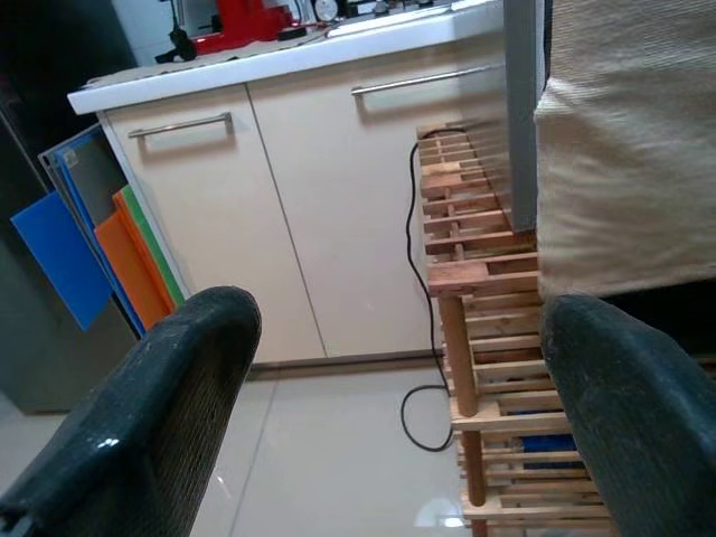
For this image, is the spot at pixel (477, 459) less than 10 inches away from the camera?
No
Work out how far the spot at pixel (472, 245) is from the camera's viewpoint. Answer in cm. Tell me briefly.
The spot at pixel (472, 245) is at a depth of 44.6 centimetres.
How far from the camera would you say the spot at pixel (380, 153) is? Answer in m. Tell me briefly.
The spot at pixel (380, 153) lies at roughly 0.834 metres from the camera.
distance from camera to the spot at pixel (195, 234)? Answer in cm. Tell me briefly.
The distance between the lens and the spot at pixel (195, 234) is 95.8 centimetres.
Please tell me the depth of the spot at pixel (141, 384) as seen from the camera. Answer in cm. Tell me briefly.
Looking through the camera, the spot at pixel (141, 384) is about 6.2 centimetres away.
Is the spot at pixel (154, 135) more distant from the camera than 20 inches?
Yes
